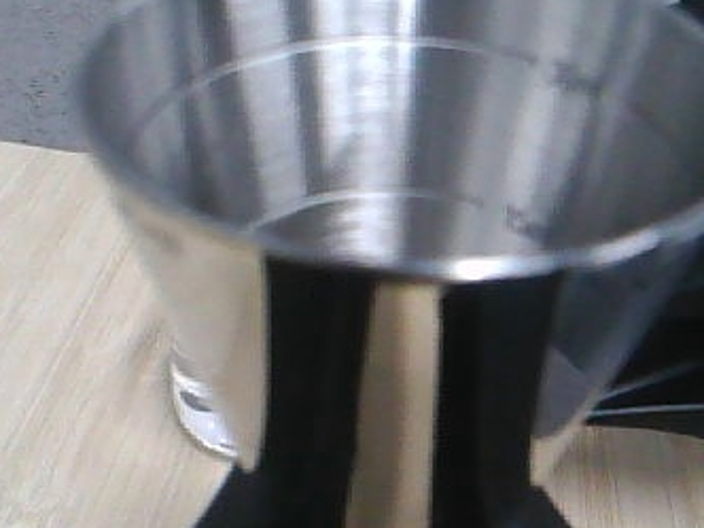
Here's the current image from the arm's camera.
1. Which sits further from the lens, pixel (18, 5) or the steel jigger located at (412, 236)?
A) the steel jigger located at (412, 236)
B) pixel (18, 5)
B) pixel (18, 5)
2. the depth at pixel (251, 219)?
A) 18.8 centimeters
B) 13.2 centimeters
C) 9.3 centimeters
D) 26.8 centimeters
C) 9.3 centimeters
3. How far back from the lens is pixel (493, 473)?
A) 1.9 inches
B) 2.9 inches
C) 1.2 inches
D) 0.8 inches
B) 2.9 inches
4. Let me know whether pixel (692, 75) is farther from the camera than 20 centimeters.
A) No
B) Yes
A) No
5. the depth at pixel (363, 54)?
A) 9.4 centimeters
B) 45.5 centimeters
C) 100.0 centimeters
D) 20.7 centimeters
A) 9.4 centimeters
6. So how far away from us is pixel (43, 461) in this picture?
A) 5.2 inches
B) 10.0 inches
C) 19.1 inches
B) 10.0 inches
